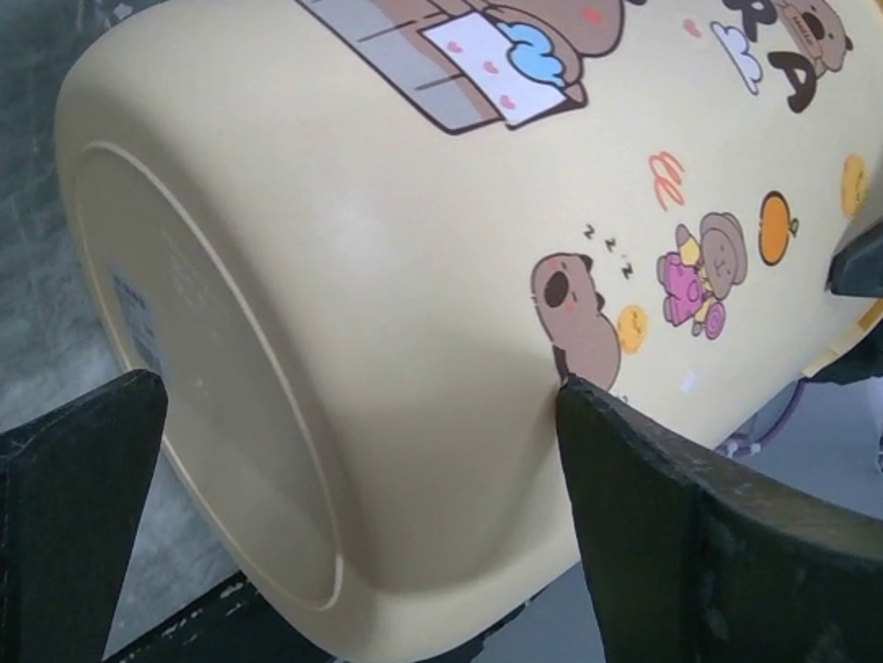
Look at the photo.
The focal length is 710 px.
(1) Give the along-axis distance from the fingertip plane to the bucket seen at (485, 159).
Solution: 0.036 metres
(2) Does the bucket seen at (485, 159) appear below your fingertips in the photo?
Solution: no
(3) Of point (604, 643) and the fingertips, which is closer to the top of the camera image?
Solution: the fingertips
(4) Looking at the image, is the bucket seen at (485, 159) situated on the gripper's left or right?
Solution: right
